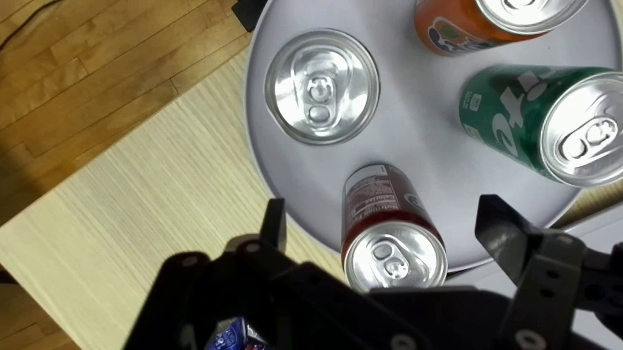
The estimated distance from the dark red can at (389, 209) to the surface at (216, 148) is 15.9 centimetres.
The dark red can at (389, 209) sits 19.2 centimetres from the camera.
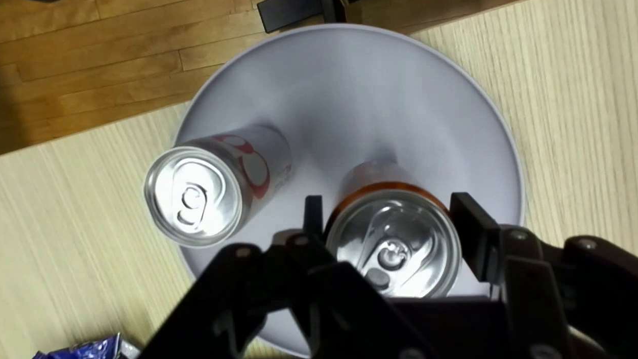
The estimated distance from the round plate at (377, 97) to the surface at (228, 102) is 11.0 centimetres.
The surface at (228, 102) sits 27.7 centimetres from the camera.
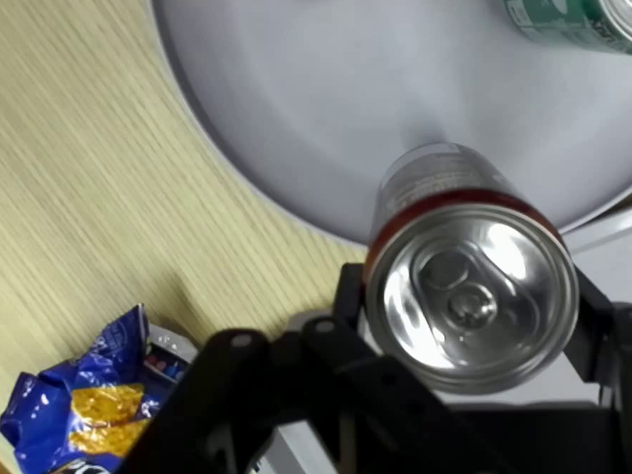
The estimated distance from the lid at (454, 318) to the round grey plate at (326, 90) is 14.9 centimetres.
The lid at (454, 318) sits 14.1 centimetres from the camera.
